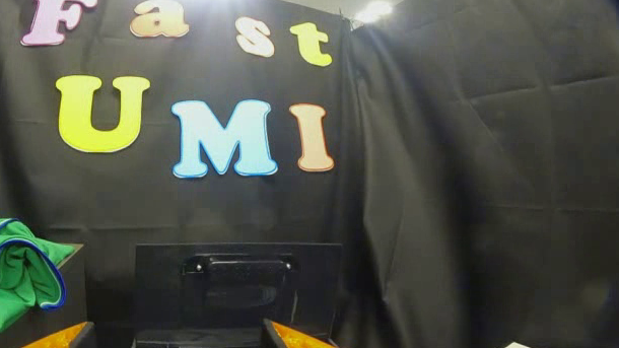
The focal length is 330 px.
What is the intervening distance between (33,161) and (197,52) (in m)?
0.733

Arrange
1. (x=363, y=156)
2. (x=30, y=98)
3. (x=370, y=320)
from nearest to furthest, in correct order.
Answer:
(x=30, y=98) → (x=370, y=320) → (x=363, y=156)

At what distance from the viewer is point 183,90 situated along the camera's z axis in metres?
1.064

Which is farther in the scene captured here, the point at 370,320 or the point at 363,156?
the point at 363,156

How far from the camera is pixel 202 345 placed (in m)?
0.481

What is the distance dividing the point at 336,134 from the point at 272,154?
1.035ft

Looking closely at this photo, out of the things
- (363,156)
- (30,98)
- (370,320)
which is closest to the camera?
(30,98)

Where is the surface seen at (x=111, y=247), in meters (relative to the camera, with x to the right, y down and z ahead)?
(-0.595, 0.259, 0.861)

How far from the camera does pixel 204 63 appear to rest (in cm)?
111.1

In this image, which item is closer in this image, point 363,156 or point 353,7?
point 363,156

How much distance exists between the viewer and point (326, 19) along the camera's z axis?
4.890ft

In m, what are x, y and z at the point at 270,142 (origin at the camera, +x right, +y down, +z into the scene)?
(-0.136, -0.128, 1.184)

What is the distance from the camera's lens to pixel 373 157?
4.230ft

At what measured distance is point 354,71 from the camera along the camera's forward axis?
57.66 inches

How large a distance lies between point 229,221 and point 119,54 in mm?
791

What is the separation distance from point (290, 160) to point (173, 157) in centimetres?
42.3

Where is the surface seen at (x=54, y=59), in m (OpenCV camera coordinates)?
(-0.816, -0.489, 0.827)

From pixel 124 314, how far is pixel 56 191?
1.672 ft

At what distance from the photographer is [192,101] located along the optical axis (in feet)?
3.507

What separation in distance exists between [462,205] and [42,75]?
1.495 meters

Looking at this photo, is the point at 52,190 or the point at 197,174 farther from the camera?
the point at 197,174

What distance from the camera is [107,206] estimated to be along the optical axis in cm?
87.9

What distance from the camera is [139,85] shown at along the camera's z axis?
3.261 feet
